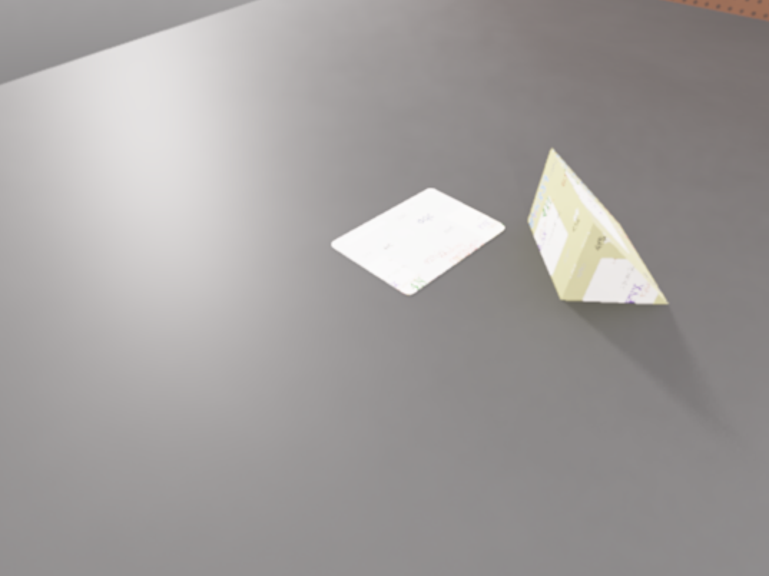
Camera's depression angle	40 deg
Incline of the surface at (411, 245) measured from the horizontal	0 deg
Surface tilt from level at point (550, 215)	90 deg
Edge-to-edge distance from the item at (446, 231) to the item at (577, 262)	16 millimeters
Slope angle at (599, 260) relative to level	90 deg
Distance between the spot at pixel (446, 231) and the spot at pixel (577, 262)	76 millimeters
